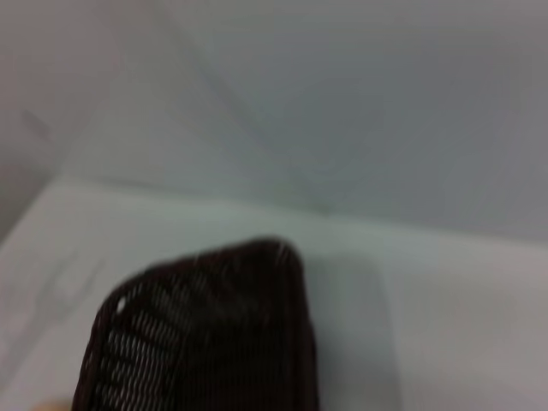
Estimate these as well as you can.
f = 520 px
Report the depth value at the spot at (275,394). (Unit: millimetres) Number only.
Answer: 485
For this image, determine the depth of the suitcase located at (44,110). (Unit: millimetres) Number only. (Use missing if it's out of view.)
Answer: missing
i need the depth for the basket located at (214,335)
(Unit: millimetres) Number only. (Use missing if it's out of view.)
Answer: 558
